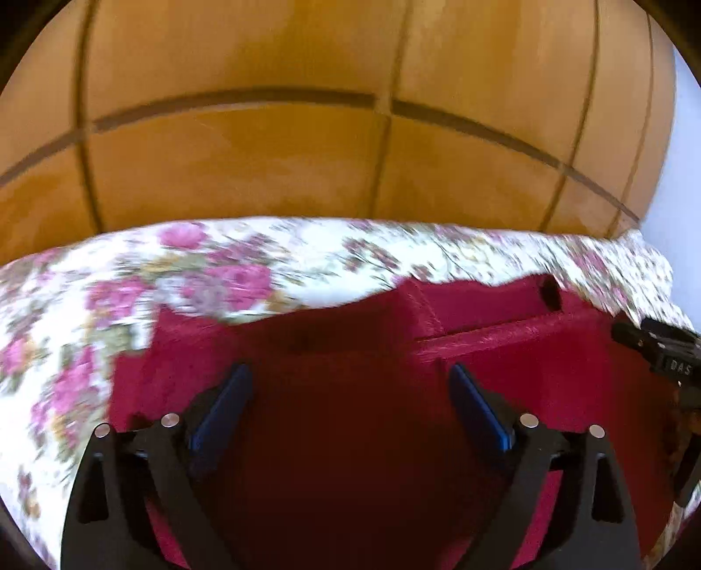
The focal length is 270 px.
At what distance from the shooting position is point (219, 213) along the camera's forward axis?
32.1 centimetres

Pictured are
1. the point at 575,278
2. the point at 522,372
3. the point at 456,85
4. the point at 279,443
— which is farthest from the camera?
the point at 575,278

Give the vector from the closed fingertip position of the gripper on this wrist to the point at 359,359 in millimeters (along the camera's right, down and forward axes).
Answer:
(5, 1, 12)

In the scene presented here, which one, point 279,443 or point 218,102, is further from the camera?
point 218,102

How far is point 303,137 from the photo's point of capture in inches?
11.19

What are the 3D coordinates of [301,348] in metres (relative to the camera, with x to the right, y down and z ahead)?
(-0.028, 0.031, 0.147)

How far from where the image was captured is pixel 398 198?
36.8 centimetres

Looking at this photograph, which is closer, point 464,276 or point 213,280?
point 213,280

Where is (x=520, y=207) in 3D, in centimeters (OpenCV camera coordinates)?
(31.9, -16.2, 41.7)

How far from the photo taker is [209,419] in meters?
0.071

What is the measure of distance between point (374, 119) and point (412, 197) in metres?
0.130

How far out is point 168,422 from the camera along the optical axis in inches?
2.53

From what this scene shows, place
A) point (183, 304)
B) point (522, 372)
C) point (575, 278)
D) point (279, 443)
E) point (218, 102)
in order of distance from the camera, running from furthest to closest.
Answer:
point (575, 278) > point (218, 102) > point (183, 304) > point (522, 372) > point (279, 443)

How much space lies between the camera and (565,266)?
0.334m

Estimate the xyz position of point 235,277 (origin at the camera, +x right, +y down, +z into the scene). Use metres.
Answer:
(-0.097, -0.013, 0.212)

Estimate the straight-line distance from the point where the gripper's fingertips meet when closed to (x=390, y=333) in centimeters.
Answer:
3.9

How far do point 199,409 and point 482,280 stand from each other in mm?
262

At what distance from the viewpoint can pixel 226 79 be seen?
0.208 meters

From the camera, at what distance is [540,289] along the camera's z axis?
0.223 m

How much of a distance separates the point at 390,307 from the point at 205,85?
1.029 feet

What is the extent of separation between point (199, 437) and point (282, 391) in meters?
0.062

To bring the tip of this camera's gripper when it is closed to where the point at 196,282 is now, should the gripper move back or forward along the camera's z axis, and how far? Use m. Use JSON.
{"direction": "forward", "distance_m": 0.070}

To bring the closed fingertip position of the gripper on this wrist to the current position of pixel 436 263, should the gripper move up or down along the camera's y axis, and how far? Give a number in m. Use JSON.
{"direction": "up", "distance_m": 0.064}

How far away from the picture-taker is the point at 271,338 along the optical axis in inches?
5.84

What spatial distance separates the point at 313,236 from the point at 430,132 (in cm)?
21.5

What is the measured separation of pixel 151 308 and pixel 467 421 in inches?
8.68

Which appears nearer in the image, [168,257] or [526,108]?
[168,257]
